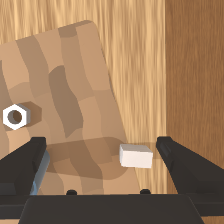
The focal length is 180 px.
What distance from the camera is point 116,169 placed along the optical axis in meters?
0.34

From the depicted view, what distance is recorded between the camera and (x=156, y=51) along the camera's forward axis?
326mm

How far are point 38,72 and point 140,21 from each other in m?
0.20

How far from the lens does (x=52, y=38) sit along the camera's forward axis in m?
0.30

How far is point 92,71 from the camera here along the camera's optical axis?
0.32 m

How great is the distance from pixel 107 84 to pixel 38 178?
0.19 m

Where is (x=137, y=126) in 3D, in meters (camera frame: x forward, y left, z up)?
(0.338, -0.046, -0.027)

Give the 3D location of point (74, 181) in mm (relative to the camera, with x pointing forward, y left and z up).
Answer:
(336, 70, -130)

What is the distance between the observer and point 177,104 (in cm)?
105.8

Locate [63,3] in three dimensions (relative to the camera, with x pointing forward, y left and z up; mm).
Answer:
(302, 82, 183)

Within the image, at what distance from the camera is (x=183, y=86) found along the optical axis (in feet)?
3.44

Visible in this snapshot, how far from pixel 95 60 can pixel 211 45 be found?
3.140 feet

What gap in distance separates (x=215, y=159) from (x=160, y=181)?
92.7 centimetres

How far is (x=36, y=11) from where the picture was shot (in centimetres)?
29.9

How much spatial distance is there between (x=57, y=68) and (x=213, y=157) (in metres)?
1.11

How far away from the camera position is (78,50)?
1.019 feet

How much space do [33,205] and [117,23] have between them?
31.0 centimetres

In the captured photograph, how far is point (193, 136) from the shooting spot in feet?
3.57
